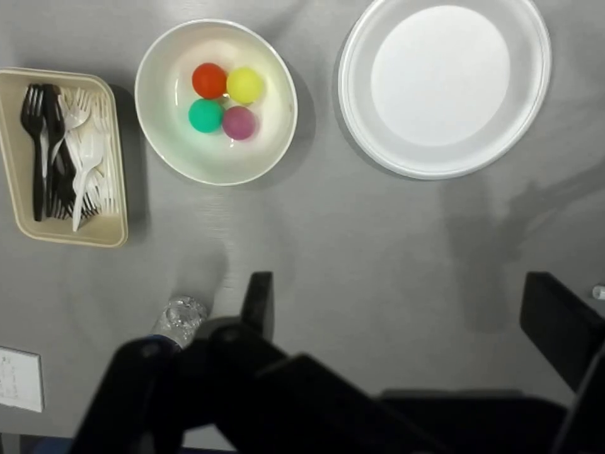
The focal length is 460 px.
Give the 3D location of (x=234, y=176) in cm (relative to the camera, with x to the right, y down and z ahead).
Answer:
(-7.9, -5.9, 54.0)

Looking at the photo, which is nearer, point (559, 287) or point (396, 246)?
point (559, 287)

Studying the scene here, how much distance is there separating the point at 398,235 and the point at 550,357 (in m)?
0.480

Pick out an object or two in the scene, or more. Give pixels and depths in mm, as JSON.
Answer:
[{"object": "white bowl", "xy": [216, 165], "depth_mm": 554}, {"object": "purple ball", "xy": [239, 122], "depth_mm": 531}, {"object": "red ball", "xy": [210, 81], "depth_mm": 516}, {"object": "yellow ball", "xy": [244, 86], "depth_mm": 513}, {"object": "green ball", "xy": [206, 116], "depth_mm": 530}]

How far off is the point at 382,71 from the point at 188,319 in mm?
415

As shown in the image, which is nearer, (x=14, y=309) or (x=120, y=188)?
(x=120, y=188)

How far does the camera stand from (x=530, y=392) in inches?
27.55

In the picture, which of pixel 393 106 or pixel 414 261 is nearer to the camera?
pixel 393 106

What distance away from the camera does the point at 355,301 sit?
0.666 metres

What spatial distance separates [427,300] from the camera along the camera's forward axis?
2.144 ft

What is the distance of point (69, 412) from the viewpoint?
0.828 metres

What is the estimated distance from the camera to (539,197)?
0.574 metres

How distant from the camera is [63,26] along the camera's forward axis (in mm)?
549

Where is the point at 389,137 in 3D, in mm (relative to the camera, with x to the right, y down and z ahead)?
(105, -107, 556)

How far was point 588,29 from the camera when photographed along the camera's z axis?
492mm

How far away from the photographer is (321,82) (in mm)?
546

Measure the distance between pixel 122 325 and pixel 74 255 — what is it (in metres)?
0.133

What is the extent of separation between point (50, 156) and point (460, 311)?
1.939ft
